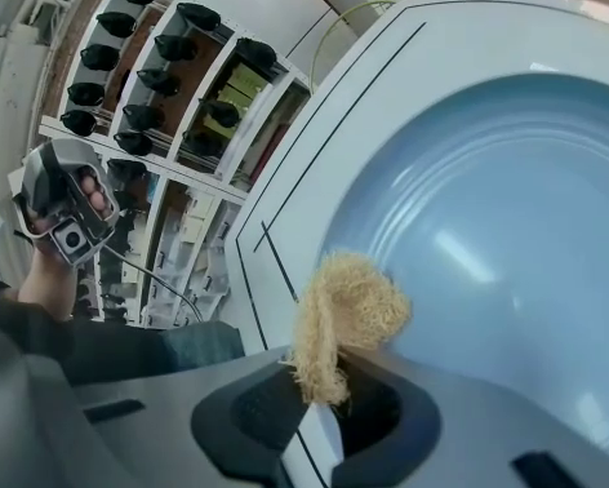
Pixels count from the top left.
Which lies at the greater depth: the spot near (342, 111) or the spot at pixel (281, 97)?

the spot at pixel (281, 97)

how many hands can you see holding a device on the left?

there's one hand holding a device on the left.

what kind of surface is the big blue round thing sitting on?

a white surface with black lines

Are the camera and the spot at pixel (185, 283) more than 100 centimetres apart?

yes

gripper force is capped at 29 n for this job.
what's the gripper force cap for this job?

the gripper force is capped at 29 n.

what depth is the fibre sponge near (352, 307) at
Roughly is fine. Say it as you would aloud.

ten centimetres

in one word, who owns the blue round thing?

unknown

